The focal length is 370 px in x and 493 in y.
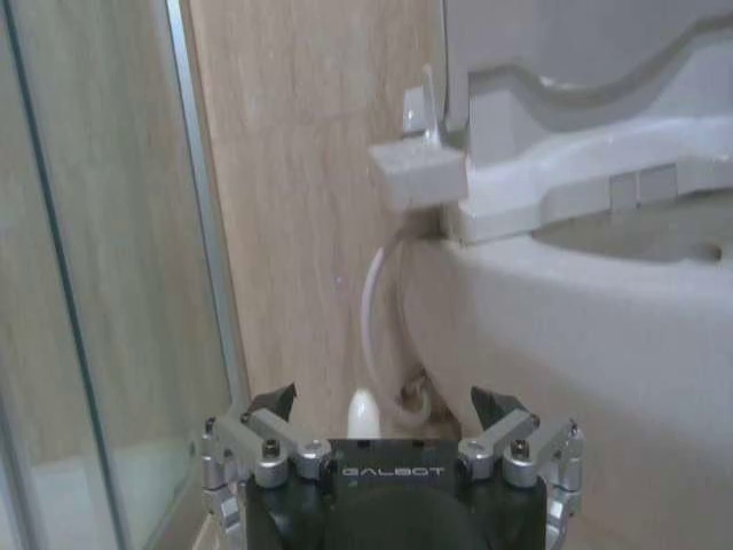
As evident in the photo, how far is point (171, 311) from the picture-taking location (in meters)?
0.63

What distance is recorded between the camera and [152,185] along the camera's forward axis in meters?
0.61

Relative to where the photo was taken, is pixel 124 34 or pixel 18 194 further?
pixel 124 34

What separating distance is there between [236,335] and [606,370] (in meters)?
0.63

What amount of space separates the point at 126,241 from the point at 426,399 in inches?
20.90

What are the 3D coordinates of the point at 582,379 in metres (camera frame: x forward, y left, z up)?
(0.241, -0.141, -0.046)

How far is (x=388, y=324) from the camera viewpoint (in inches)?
27.87

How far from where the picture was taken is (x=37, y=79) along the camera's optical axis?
1.258 feet

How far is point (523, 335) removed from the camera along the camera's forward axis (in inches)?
11.44

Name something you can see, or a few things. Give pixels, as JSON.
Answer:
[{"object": "toilet brush", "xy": [362, 410]}]

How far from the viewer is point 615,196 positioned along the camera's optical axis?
0.41m

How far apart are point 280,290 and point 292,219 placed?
10.5cm

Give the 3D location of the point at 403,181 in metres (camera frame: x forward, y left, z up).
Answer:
(0.280, -0.027, 0.059)

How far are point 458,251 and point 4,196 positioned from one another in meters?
0.43

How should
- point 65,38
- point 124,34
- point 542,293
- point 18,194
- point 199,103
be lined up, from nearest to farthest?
point 542,293, point 18,194, point 65,38, point 124,34, point 199,103

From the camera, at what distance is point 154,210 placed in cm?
60.7

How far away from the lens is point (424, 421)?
0.70 meters

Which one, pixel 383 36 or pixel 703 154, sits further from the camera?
pixel 383 36
